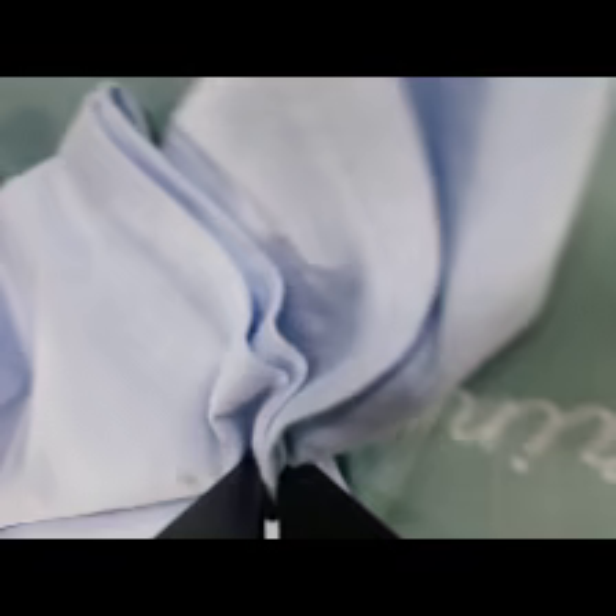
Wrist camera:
Query: How far is the surface at <328, 499> from where the picture was taken?
1) 6.4 centimetres
2) 9.9 centimetres
3) 15.2 centimetres
4) 4.2 centimetres
Result: 3) 15.2 centimetres
Query: What's the z-distance of the surface at <320, 474> from the camera?
1) 10.2 centimetres
2) 17.0 centimetres
Result: 2) 17.0 centimetres
Query: For this image, determine the depth of the surface at <257, 496>.
1) 24.3 centimetres
2) 15.6 centimetres
Result: 2) 15.6 centimetres
Query: If I drew a straight line from the surface at <328, 499> to the surface at <320, 474>, how long would it be?
1) 3.0 centimetres
2) 1.8 centimetres
Result: 2) 1.8 centimetres
